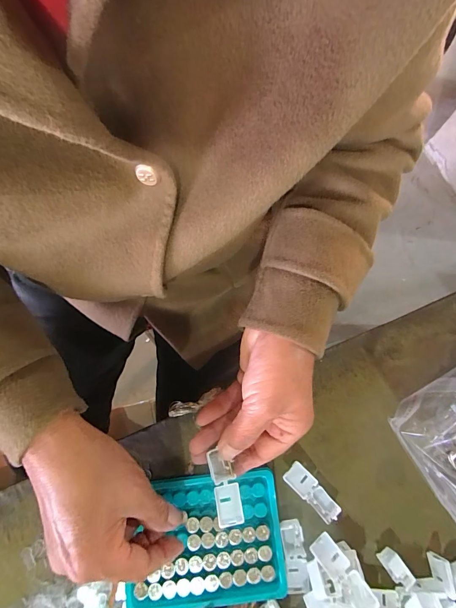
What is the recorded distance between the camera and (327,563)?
0.255 m

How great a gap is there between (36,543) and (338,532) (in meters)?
0.260

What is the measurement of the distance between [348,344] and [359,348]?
0.44 inches

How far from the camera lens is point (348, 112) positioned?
0.164 meters

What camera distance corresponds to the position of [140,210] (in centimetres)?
22.7

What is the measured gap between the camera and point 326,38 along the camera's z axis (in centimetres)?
15.0

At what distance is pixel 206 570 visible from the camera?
0.851 feet

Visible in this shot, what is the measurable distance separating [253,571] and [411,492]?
15.2cm

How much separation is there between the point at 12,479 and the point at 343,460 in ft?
2.423

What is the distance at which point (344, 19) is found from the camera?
0.475 ft

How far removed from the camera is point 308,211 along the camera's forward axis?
0.250 meters

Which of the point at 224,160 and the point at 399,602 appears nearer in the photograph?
the point at 224,160

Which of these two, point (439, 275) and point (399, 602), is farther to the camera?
point (439, 275)

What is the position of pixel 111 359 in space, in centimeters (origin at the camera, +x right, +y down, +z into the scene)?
(-15.6, 7.4, 43.1)

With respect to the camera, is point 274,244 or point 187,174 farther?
point 274,244

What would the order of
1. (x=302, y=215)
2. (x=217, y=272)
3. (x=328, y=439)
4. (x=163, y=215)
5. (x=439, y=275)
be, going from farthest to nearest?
(x=439, y=275) > (x=217, y=272) > (x=328, y=439) > (x=302, y=215) > (x=163, y=215)

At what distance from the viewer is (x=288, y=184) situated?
0.191m

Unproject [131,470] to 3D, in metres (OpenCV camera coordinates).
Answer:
(-0.068, 0.118, 0.227)

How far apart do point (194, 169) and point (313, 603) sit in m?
0.333

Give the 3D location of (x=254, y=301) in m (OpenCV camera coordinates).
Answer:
(0.022, -0.002, 0.263)

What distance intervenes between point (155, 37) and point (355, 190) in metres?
0.174

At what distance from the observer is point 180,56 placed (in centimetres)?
15.6

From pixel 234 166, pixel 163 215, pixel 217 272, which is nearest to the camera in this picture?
pixel 234 166
